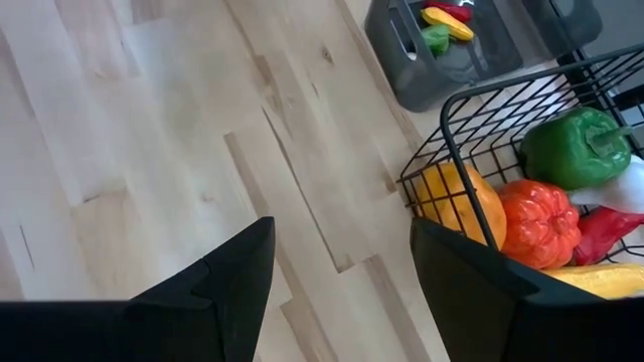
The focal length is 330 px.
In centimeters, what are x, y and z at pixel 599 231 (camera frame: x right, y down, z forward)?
(27.2, 5.2, 31.5)

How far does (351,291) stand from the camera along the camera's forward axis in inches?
11.41

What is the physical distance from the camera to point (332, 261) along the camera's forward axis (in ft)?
0.96

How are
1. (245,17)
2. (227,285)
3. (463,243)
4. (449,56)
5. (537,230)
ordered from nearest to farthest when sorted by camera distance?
(227,285) < (463,243) < (537,230) < (245,17) < (449,56)

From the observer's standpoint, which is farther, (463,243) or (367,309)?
(367,309)

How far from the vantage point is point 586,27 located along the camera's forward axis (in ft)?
1.04

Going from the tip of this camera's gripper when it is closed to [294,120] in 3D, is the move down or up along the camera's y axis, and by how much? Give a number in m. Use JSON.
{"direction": "up", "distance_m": 0.075}

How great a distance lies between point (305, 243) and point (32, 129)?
243mm

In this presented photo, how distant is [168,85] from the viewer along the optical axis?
0.29 metres

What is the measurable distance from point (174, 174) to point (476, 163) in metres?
0.30

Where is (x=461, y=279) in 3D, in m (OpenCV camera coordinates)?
(0.034, 0.024, 0.078)

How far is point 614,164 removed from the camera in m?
0.28

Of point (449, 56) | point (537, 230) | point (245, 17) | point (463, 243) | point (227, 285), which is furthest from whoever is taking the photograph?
point (449, 56)

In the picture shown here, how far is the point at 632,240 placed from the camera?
0.36 m

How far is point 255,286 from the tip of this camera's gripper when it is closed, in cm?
4.0

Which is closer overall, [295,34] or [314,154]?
[314,154]

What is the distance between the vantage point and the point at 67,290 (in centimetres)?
24.5

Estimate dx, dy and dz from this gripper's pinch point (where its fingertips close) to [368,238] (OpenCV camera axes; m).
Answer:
(0.035, 0.037, 0.194)

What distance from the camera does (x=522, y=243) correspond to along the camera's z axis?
0.28 metres

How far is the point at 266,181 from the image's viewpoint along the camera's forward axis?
294 mm

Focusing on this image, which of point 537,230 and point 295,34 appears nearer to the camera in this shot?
point 537,230

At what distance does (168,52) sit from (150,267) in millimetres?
192

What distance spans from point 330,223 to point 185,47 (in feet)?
0.70

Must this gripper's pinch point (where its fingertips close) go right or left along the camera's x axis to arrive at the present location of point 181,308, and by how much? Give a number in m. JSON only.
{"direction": "left", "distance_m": 0.032}

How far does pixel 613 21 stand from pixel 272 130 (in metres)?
0.48

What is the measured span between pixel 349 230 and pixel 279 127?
0.12m

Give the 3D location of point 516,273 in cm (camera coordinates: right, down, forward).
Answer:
(4.1, 2.0, 6.8)
